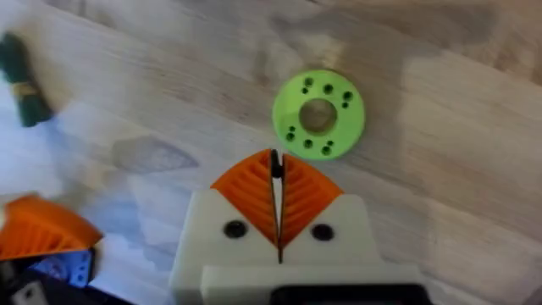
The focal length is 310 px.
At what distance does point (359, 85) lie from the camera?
0.30m

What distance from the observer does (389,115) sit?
0.31 m

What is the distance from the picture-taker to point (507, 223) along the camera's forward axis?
1.076ft

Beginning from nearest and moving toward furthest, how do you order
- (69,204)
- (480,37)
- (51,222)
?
(51,222), (480,37), (69,204)

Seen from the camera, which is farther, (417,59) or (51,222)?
(417,59)

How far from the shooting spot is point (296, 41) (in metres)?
0.30

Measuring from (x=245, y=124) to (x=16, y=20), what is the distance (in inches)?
10.35

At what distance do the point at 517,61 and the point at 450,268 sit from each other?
0.23 meters

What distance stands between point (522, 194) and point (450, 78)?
14.6cm

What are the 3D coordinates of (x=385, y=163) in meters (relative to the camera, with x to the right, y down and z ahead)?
(0.117, 0.017, 0.327)

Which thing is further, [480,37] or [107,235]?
[107,235]

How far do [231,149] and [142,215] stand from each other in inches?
6.05

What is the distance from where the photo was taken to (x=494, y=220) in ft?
1.08

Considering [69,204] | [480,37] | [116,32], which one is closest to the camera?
[480,37]

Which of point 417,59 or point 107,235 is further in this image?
point 107,235

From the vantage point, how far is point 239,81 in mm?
319

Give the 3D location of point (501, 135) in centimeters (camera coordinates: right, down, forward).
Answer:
(22.2, -1.3, 30.2)

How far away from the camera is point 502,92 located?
0.953 feet

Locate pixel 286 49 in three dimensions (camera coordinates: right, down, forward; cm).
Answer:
(1.2, -9.6, 30.2)

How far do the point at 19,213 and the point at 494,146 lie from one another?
15.73 inches

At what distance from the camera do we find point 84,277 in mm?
431

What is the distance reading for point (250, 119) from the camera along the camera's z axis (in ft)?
1.09

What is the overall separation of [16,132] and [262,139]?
30.5 cm
